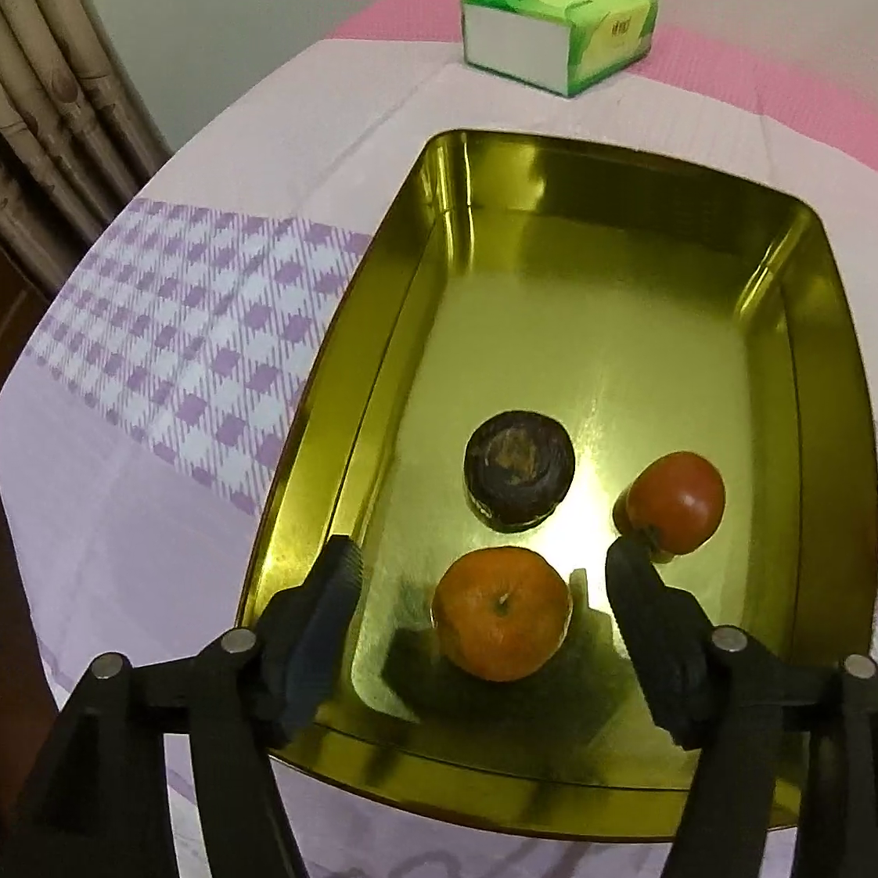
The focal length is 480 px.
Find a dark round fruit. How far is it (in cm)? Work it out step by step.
Location: (519, 461)
Endpoints: (519, 410), (519, 531)
Span in pixels = 531 − 410 = 121 px
Actual span ≈ 3.9 cm
Depth = focal length × actual span / span in pixels = 480 × 3.9 / 121 = 15.5 cm
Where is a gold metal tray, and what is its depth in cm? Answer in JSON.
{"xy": [832, 328], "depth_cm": 14.8}
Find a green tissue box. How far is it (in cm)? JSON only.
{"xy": [558, 34], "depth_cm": 23.2}
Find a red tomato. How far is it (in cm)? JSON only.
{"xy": [679, 500], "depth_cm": 13.5}
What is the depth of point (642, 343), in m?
0.188
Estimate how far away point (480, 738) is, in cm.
13.3
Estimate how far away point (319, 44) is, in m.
0.344
